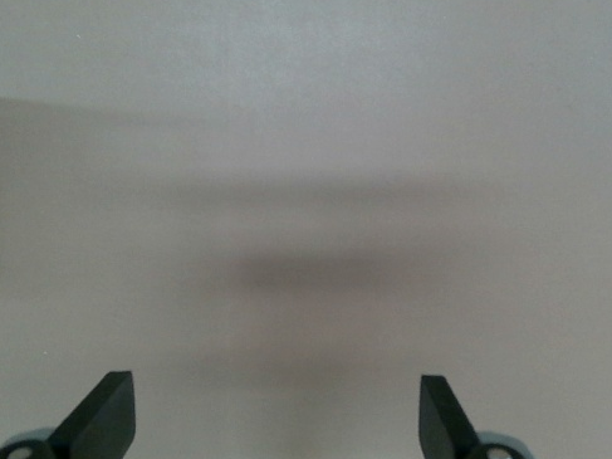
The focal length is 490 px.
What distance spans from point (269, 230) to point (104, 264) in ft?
0.63

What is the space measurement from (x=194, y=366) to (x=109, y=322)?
0.11 m

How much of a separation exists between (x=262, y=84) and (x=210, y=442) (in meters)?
0.44

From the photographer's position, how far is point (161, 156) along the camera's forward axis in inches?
20.77

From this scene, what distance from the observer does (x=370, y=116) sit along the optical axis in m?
0.52

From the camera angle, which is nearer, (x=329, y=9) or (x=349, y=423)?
(x=329, y=9)

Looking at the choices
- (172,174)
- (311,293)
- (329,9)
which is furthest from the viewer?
(311,293)

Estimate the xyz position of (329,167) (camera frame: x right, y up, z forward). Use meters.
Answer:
(0.026, 0.068, 0.532)

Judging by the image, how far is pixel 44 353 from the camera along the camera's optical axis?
23.07 inches

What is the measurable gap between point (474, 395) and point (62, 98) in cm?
58.7

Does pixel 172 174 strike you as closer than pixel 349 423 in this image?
Yes

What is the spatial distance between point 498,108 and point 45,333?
0.58m

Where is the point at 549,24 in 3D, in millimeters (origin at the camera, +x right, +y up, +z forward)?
(257, 216, 495)

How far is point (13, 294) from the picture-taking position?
567 millimetres

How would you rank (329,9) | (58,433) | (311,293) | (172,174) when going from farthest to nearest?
(311,293), (172,174), (329,9), (58,433)

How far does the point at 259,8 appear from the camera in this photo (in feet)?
1.61

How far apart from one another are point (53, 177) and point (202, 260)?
0.610 feet

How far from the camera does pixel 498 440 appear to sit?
23.98 inches

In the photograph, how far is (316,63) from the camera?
504 mm

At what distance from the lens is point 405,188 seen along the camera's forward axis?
53.8 centimetres

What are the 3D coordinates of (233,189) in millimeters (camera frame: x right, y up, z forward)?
(-80, 45, 537)

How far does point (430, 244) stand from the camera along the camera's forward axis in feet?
1.82

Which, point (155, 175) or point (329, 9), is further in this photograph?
point (155, 175)
